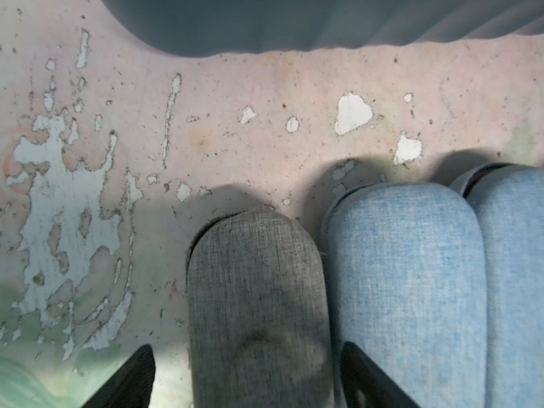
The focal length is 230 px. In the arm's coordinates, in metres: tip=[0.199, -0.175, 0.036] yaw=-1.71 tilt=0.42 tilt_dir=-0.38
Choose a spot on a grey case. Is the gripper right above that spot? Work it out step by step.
Grey case: pixel (256, 298)
Going straight down, the gripper lands at: (247, 345)
Error right in the picture ~ 0.003 m
Error up in the picture ~ 0.020 m
Picture right, in the arm's axes = (cos(yaw), sin(yaw)) = (cos(-1.71), sin(-1.71)) = (-0.139, -0.990)
Picture up, in the arm's axes = (-sin(yaw), cos(yaw)) = (0.990, -0.139)
Move = error right * picture right + error up * picture up = 0.003 * (-0.139, -0.990) + 0.020 * (0.990, -0.139) = (0.019, -0.006) m
Goal = tip + move = (0.199, -0.175) + (0.019, -0.006) = (0.218, -0.181) m
Length of the move = sqrt(0.019**2 + (-0.006)**2) = 0.01992 m
Lined up (within 0.02 m)? 0.01992 < 0.02, so yes
